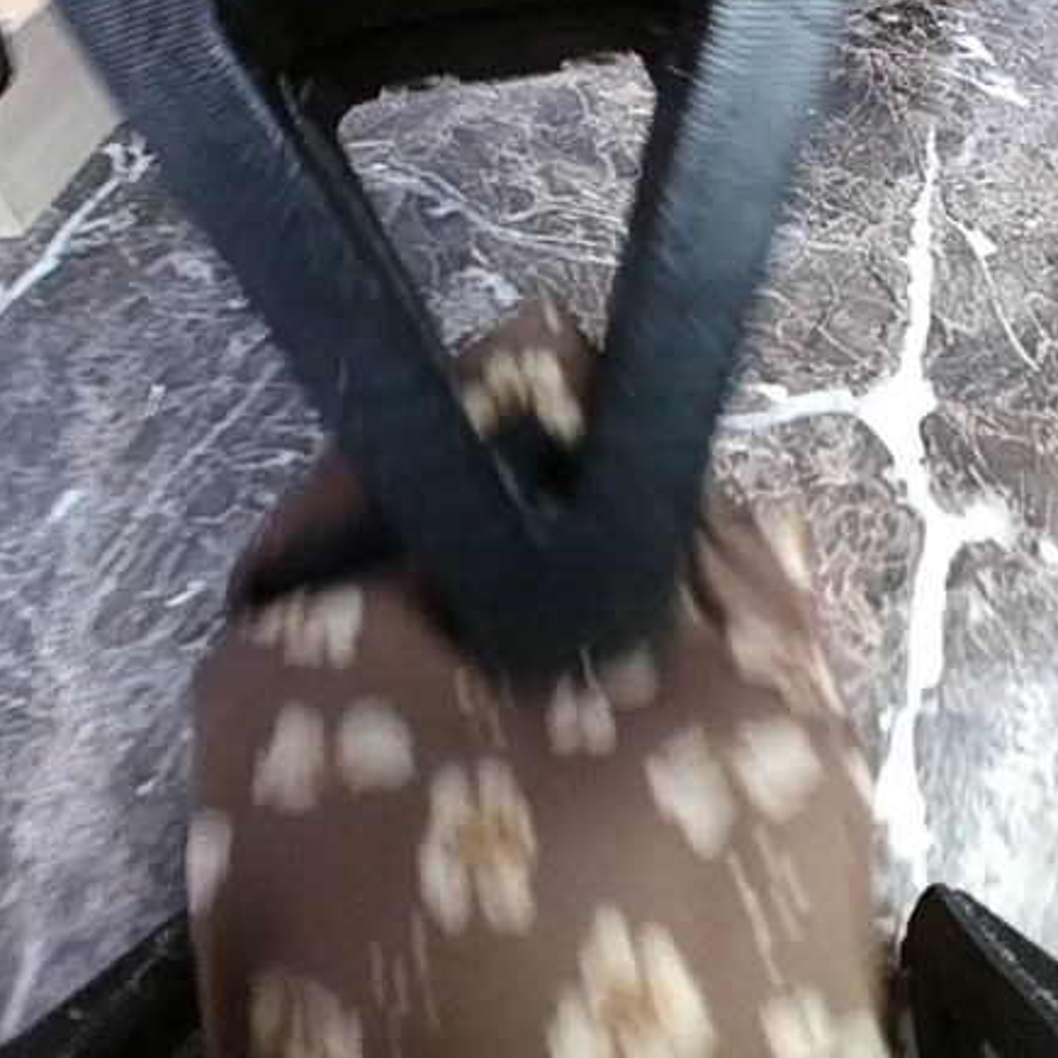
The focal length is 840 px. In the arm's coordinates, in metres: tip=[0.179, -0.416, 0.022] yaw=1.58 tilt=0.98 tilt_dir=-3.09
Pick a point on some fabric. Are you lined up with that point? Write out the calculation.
Fabric: pixel (594, 891)
Where the gripper would land if lowered vertically: (575, 958)
Offset right in the picture ≈ 0.004 m
Offset up in the picture ≈ 0.003 m
Picture right, in the arm's axes = (cos(yaw), sin(yaw)) = (cos(1.58), sin(1.58)) = (-0.009, 1.000)
Picture up, in the arm's axes = (-sin(yaw), cos(yaw)) = (-1.000, -0.009)
Move = offset right × picture right + offset up × picture up = 0.004 × (-0.009, 1.000) + 0.003 × (-1.000, -0.009) = (-0.003, 0.004) m
Target = tip + move = (0.179, -0.416) + (-0.003, 0.004) = (0.176, -0.412) m
Distance to move = √((-0.003)² + 0.004²) = 0.005 m
Lined up (within 0.02 m)? 0.005 < 0.02, so yes
